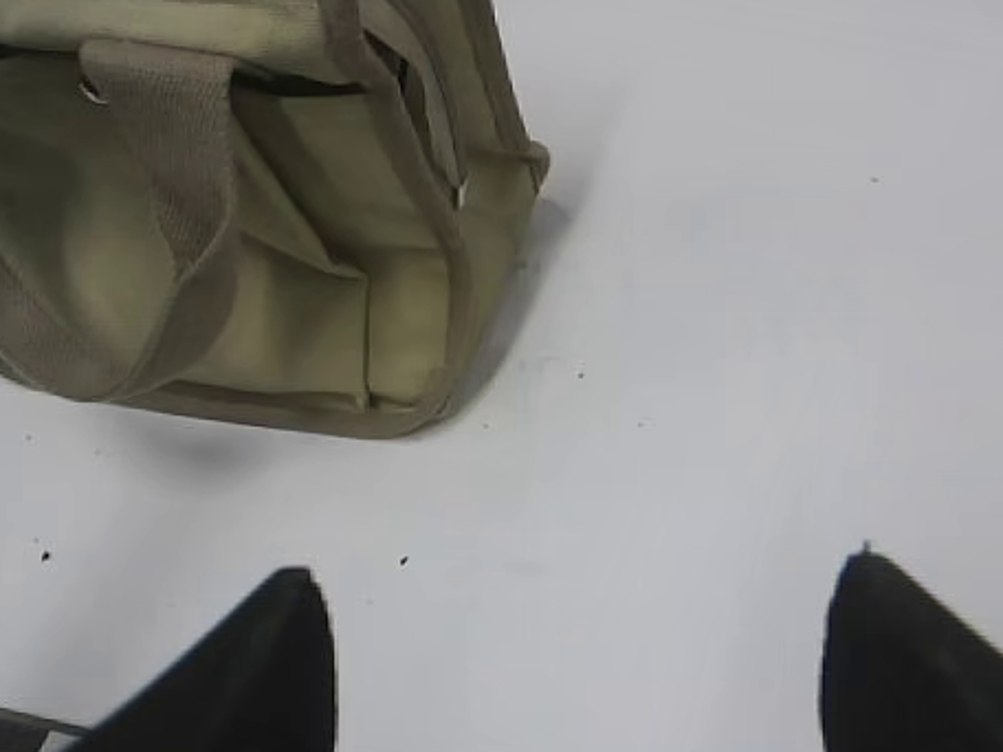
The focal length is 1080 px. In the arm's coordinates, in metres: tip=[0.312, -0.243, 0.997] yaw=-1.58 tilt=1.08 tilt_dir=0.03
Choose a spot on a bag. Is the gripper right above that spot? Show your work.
Bag: at (221, 179)
Spot straight below the gripper: below the picture
Gap right in the picture ≈ -0.111 m
Gap up in the picture ≈ 0.206 m
Picture right, in the arm's axes = (cos(yaw), sin(yaw)) = (cos(-1.58), sin(-1.58)) = (-0.009, -1.000)
Picture up, in the arm's axes = (-sin(yaw), cos(yaw)) = (1.000, -0.009)
Move = gap right * picture right + gap up * picture up = -0.111 * (-0.009, -1.000) + 0.206 * (1.000, -0.009) = (0.207, 0.109) m
Goal = tip + move = (0.312, -0.243) + (0.207, 0.109) = (0.519, -0.134) m
Length of the move = sqrt(0.207^2 + 0.109^2) = 0.234 m
Lined up (within 0.02 m)? 0.234 >= 0.02, so no
